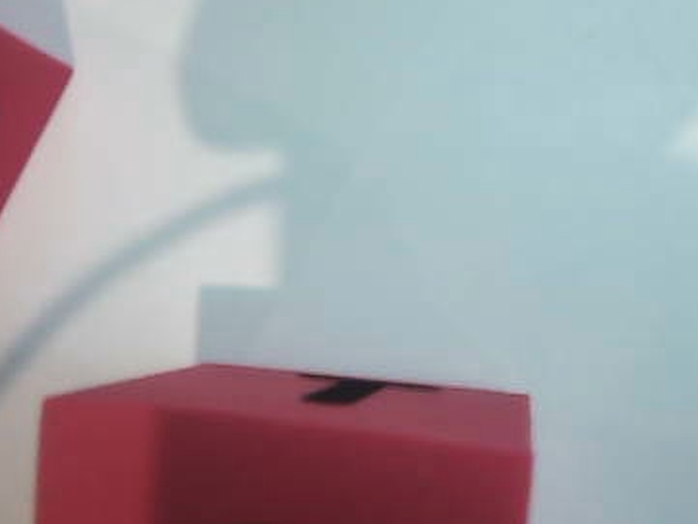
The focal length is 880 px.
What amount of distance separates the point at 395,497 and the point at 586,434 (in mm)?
59

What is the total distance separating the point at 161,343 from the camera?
144 millimetres

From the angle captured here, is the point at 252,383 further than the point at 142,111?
No

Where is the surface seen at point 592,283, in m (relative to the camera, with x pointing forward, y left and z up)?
(0.132, -0.037, -0.003)

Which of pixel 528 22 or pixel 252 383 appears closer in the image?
pixel 252 383

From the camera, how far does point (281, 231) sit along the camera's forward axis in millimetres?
141

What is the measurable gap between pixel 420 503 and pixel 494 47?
0.080 meters

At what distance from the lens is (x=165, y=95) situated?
0.477ft

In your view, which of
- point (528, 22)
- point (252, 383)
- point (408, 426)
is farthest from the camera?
point (528, 22)

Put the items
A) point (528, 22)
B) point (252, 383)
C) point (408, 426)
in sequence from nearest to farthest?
point (408, 426), point (252, 383), point (528, 22)

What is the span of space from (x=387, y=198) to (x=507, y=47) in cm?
2.9

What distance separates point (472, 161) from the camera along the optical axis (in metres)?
0.136

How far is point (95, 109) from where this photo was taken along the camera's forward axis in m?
0.147

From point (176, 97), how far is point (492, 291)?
2.36 inches

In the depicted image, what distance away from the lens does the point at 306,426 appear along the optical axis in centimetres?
8.4

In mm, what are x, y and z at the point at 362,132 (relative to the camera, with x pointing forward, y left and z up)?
(140, -2, 20)

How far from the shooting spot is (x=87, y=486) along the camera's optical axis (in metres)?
0.088

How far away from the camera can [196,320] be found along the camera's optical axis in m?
0.143

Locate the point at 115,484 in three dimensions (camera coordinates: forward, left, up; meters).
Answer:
(0.087, 0.023, -0.022)

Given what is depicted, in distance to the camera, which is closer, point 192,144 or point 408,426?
point 408,426

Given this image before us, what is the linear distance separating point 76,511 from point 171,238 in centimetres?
6.3

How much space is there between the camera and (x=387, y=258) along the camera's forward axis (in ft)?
0.452

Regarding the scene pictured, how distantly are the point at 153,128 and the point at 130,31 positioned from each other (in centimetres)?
1.6
